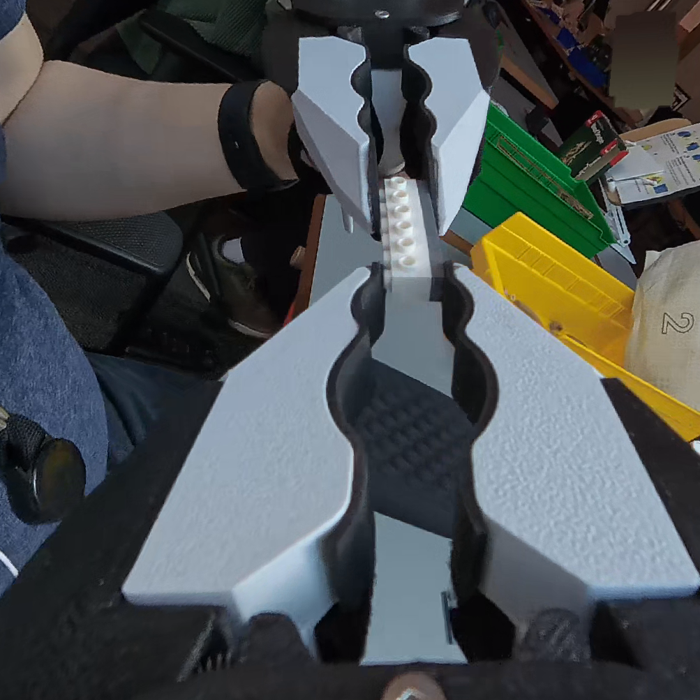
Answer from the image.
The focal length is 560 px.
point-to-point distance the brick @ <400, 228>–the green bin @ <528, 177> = 27.1in
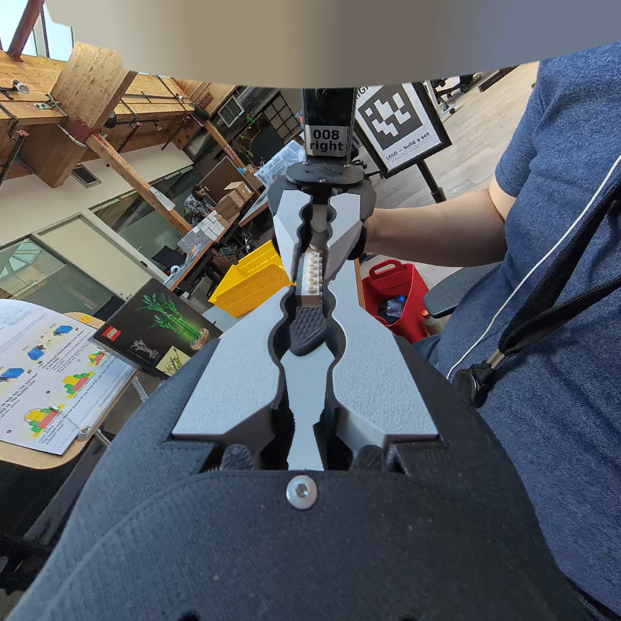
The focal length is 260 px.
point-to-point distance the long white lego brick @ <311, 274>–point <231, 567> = 4.9in
